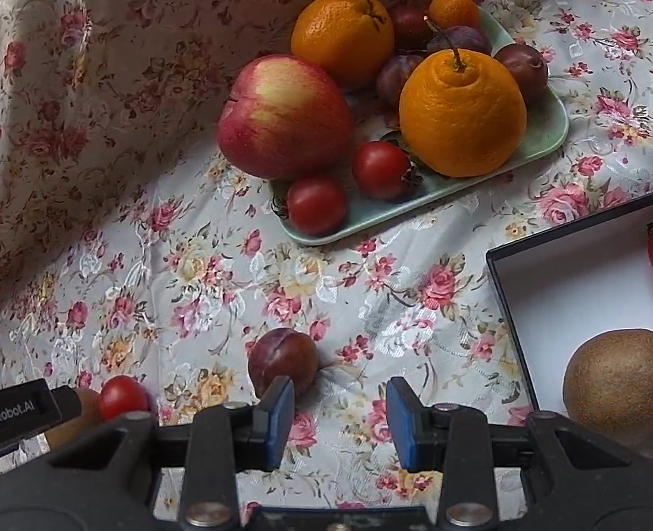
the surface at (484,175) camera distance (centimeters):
22.9
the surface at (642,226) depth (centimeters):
18.6
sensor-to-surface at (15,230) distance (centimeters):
32.8
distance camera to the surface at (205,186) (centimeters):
30.4
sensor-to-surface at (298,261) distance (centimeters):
26.2
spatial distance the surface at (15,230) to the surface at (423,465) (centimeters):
39.2
